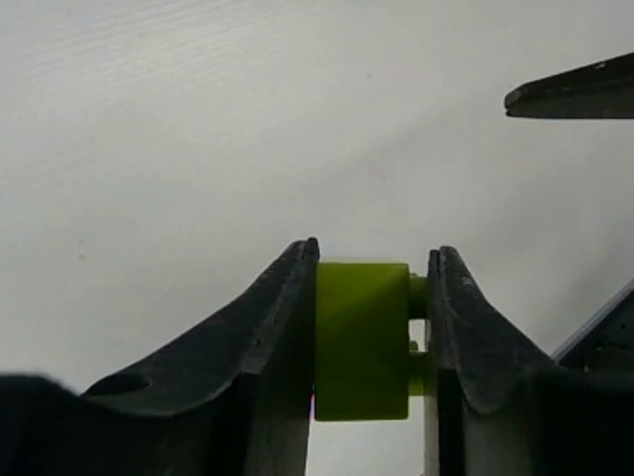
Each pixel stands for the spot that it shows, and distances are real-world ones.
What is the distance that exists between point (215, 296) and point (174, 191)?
65 mm

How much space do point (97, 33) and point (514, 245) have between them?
34.5 cm

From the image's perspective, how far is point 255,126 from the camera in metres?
0.388

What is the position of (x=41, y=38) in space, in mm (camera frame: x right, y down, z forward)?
(-129, -95, 321)

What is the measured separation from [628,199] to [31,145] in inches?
20.34

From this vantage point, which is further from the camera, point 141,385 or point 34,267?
point 34,267

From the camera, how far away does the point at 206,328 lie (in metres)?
0.099

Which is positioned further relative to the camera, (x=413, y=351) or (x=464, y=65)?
(x=464, y=65)

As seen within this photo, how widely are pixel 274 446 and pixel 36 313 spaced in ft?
0.900

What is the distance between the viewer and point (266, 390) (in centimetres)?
8.8

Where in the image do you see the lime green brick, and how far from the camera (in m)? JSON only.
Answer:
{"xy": [359, 362], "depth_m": 0.130}

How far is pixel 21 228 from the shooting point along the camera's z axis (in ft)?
1.080

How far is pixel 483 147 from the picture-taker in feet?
1.613

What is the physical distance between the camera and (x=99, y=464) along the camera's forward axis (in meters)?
0.049

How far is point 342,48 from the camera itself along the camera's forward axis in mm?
412

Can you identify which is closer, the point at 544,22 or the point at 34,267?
the point at 34,267

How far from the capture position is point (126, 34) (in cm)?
34.1

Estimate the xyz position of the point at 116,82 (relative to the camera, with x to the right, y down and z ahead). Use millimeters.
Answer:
(-101, -79, 342)
